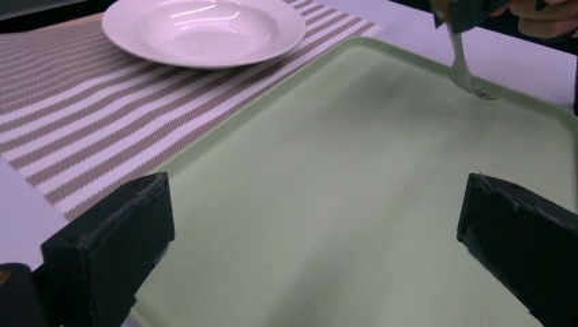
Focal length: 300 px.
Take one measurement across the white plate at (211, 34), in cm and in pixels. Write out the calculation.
Physical span ≈ 19.2 cm
Opposite edges: (105, 34), (303, 34)
Span in pixels = 303 - 105 = 198 px
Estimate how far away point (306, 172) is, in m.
0.23
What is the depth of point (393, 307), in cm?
16.5
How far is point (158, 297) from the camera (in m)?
0.15
